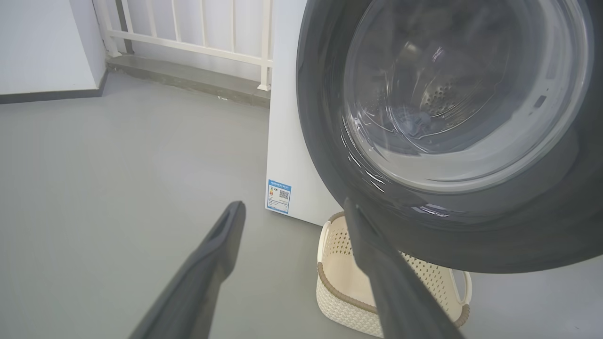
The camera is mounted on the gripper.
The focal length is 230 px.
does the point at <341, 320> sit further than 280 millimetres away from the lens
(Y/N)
Y.
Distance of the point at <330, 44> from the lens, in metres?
0.399 metres.
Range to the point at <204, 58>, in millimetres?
1460 millimetres.
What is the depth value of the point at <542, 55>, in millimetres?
350 millimetres.
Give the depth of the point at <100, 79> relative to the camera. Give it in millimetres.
1284 millimetres.
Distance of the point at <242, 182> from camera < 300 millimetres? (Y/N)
N.
